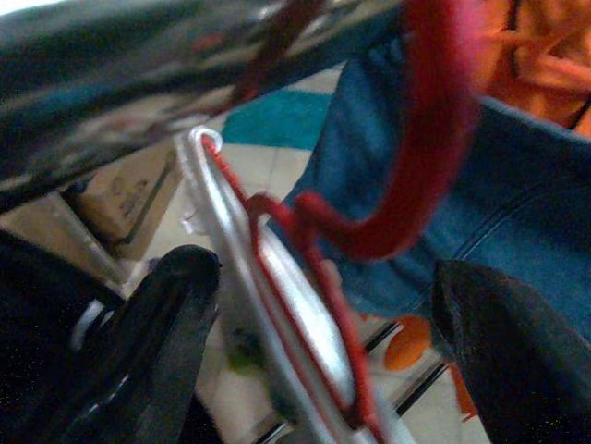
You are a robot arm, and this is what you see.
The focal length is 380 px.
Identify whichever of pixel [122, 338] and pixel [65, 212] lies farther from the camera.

pixel [65, 212]

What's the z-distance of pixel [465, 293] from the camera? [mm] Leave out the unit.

84

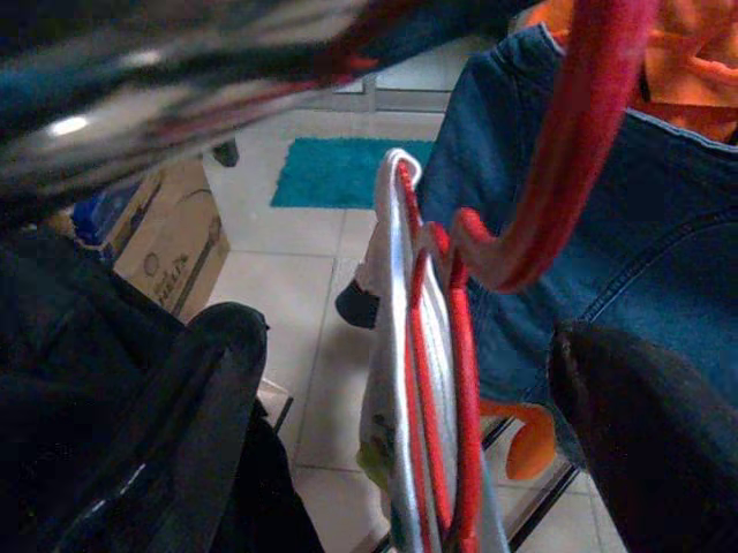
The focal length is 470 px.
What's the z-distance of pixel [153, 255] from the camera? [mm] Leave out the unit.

908

